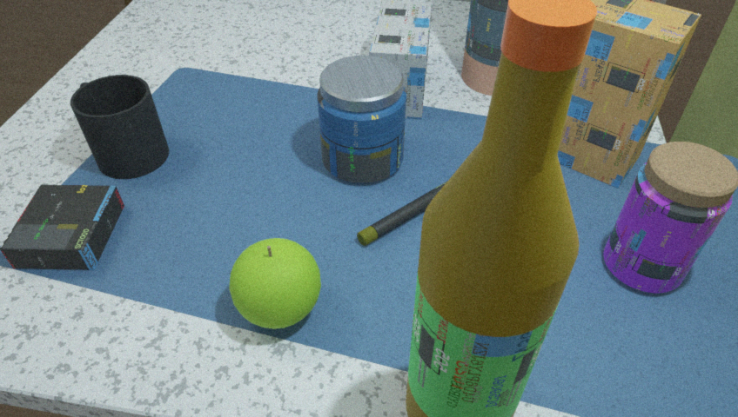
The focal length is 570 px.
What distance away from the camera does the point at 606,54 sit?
49.9cm

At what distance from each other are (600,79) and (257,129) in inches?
14.28

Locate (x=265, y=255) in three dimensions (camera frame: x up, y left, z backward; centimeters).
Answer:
(-3.6, 7.7, -42.4)

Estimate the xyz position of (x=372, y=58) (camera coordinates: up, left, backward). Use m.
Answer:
(0.147, -0.003, -0.553)

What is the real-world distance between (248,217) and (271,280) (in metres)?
0.145

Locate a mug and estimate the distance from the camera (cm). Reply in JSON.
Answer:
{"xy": [122, 133], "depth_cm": 54.5}

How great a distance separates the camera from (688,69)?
7.983 feet

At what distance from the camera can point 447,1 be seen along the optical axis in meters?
0.871

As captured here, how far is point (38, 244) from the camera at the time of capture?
0.482m

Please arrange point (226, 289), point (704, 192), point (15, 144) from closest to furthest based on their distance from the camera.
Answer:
point (704, 192) < point (226, 289) < point (15, 144)

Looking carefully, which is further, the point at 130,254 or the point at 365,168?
the point at 365,168

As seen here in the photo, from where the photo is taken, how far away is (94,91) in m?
0.576

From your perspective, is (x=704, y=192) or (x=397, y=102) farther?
(x=397, y=102)

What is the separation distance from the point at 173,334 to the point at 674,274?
0.405 metres

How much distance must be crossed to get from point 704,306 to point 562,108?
35.0 cm

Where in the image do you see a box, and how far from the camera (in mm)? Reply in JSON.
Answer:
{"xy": [63, 228], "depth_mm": 496}

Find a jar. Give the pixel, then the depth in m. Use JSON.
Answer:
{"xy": [362, 118], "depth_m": 0.514}

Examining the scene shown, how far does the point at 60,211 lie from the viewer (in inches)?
20.09

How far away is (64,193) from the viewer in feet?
1.730

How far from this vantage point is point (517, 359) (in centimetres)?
29.6
